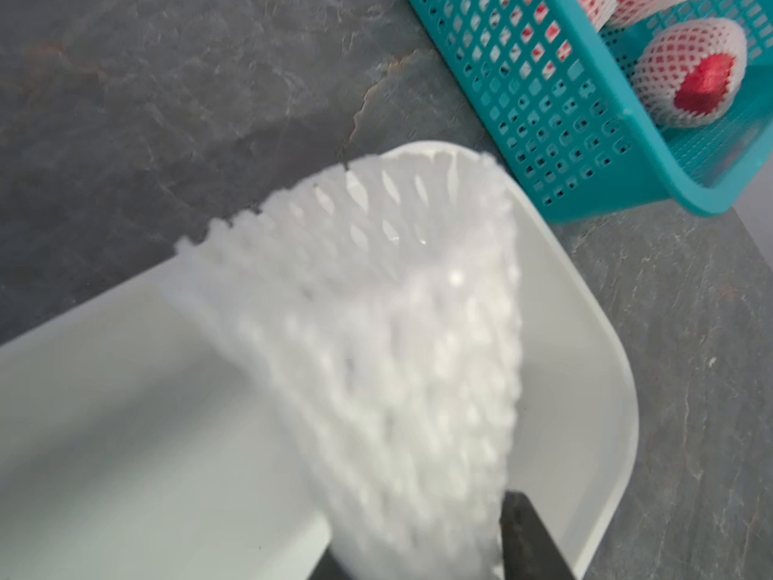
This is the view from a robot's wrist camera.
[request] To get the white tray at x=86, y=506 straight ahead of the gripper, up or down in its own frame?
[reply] down
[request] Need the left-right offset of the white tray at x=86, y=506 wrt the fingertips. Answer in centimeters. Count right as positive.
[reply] -11.9
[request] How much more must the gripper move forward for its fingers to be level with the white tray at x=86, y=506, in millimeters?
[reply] 29
